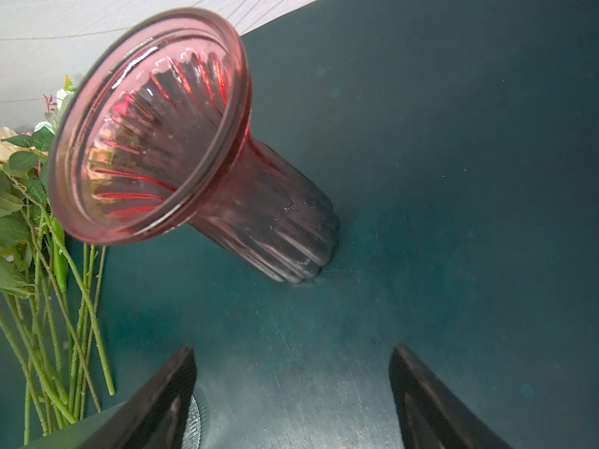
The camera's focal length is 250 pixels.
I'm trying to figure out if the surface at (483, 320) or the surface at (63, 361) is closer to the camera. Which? the surface at (483, 320)
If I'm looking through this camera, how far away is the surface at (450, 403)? roughly 7.2 centimeters
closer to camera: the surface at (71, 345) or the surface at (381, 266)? the surface at (381, 266)
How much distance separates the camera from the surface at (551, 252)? roughly 23.1 centimeters
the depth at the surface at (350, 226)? roughly 28.9 centimeters
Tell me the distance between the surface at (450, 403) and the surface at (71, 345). roughly 48.0 centimeters
